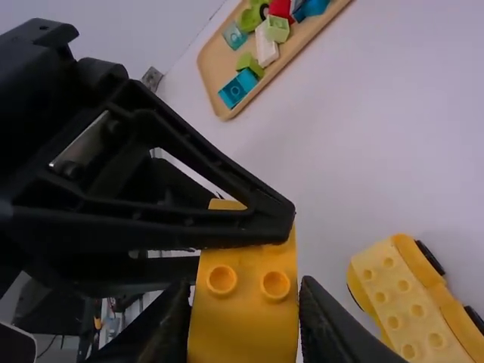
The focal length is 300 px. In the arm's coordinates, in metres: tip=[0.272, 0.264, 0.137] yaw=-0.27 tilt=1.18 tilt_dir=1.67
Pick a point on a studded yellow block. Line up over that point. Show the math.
Studded yellow block: pixel (246, 302)
Spot straight below the gripper: (245, 293)
Offset right in the picture ~ 0.008 m
Offset up in the picture ~ -0.005 m
Picture right, in the arm's axes = (cos(yaw), sin(yaw)) = (cos(-0.27), sin(-0.27)) = (0.964, -0.267)
Picture up, in the arm's axes = (-sin(yaw), cos(yaw)) = (0.267, 0.964)
Move = offset right * picture right + offset up * picture up = 0.008 * (0.964, -0.267) + (-0.005) * (0.267, 0.964) = (0.006, -0.007) m
Target = tip + move = (0.272, 0.264) + (0.006, -0.007) = (0.278, 0.257) m
Distance to move = sqrt(0.006**2 + (-0.007)**2) = 0.009 m
Lined up already (within 0.02 m)? 0.009 < 0.02, so yes
